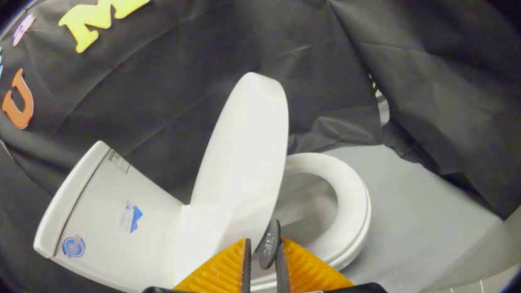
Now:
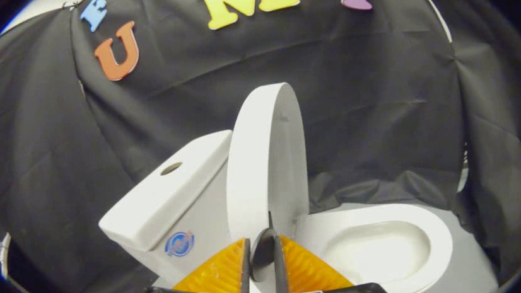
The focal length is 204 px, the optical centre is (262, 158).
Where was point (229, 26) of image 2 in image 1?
[93, 44]
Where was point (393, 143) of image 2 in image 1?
[291, 98]
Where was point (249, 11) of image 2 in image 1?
[107, 24]
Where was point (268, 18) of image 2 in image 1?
[126, 23]
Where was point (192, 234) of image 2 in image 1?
[80, 237]
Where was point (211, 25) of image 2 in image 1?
[78, 49]
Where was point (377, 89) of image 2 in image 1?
[252, 50]
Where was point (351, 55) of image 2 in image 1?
[213, 28]
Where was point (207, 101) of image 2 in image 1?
[101, 117]
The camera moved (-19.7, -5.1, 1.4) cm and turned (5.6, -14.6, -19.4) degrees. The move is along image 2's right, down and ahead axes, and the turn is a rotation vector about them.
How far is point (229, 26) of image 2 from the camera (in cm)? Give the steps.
In image 1: (93, 44)
Lens distortion: too large to triangulate
Depth ≈ 64.9 cm
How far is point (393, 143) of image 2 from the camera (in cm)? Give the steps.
In image 1: (291, 98)
Lens distortion: too large to triangulate
Depth ≈ 86.1 cm
